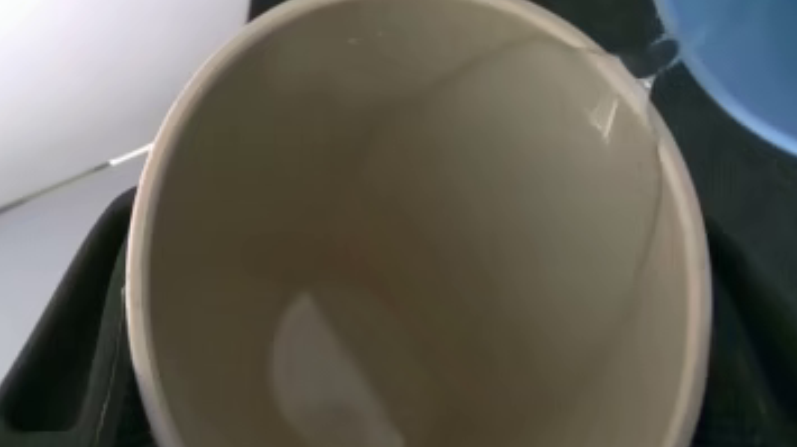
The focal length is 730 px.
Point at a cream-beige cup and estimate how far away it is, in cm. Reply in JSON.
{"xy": [402, 129], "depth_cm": 11.4}
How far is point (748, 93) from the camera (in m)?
0.131
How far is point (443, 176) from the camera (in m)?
0.119
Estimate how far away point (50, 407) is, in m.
0.083
